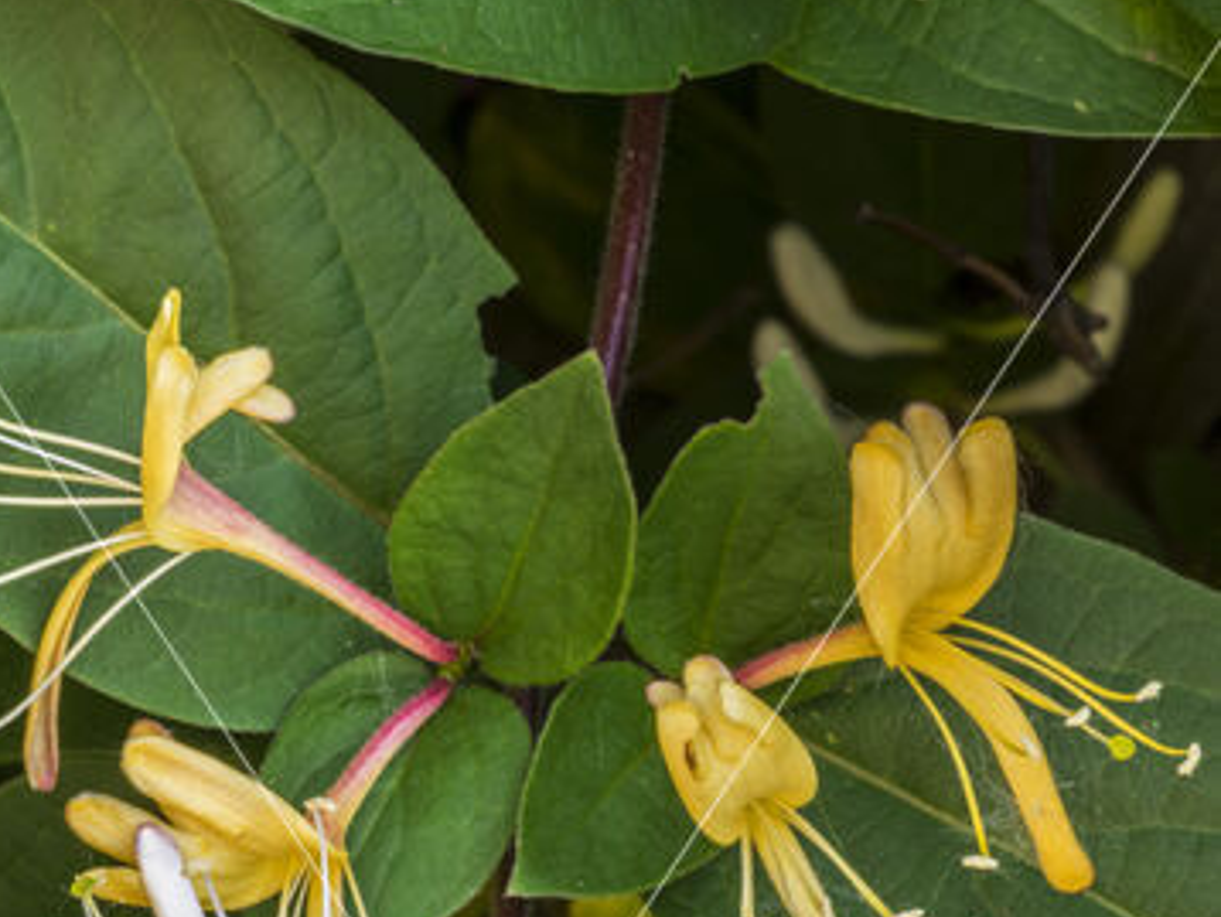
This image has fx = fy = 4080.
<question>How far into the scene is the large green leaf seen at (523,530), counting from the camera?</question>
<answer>27.2 centimetres</answer>
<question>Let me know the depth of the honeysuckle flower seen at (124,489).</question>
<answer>28.1 centimetres</answer>
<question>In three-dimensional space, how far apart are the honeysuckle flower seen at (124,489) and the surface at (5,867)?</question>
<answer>3.3 centimetres</answer>
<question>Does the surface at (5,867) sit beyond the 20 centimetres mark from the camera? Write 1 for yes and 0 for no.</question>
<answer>1</answer>
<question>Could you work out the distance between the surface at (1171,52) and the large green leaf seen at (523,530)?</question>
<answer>5.4 centimetres</answer>
